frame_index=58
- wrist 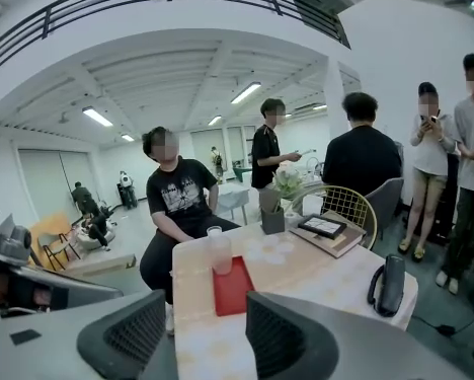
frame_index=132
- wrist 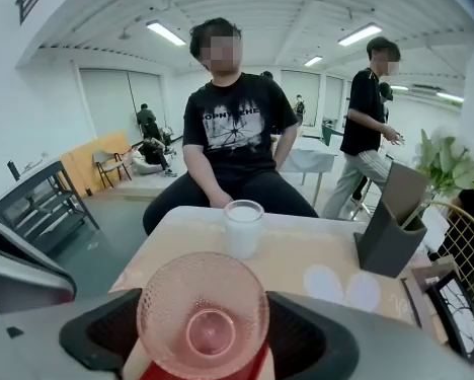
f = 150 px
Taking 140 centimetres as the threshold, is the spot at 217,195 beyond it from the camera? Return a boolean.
False
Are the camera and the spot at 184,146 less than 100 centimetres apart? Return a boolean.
True
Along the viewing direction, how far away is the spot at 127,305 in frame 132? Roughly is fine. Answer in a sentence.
Relative to the camera, the spot at 127,305 in frame 132 sits at a depth of 6 centimetres.
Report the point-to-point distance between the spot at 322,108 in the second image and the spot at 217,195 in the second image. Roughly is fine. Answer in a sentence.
A straight line from the spot at 322,108 in the second image to the spot at 217,195 in the second image would be 557 centimetres long.
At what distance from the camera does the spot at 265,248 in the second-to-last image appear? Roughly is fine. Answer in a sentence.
The distance from the camera to the spot at 265,248 in the second-to-last image is 52 centimetres.
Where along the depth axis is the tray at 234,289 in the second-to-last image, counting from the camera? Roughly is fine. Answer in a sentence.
The distance from the camera to the tray at 234,289 in the second-to-last image is 35 centimetres.
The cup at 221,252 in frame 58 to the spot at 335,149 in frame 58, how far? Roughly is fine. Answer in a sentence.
The real-world distance between the cup at 221,252 in frame 58 and the spot at 335,149 in frame 58 is approximately 97 centimetres.
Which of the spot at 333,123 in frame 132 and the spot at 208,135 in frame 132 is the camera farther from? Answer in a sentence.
From the camera's viewpoint, the farther of the spot at 333,123 in frame 132 and the spot at 208,135 in frame 132 is the spot at 333,123 in frame 132.
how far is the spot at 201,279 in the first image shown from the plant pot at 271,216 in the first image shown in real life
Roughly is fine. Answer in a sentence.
The segment joining the plant pot at 271,216 in the first image shown and the spot at 201,279 in the first image shown has a length of 36 centimetres.
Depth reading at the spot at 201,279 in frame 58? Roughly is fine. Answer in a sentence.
The camera is separated from the spot at 201,279 in frame 58 by 38 centimetres.
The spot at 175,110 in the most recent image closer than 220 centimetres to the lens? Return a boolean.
False
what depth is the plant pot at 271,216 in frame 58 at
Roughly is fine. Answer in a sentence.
Looking through the camera, the plant pot at 271,216 in frame 58 is about 60 centimetres away.
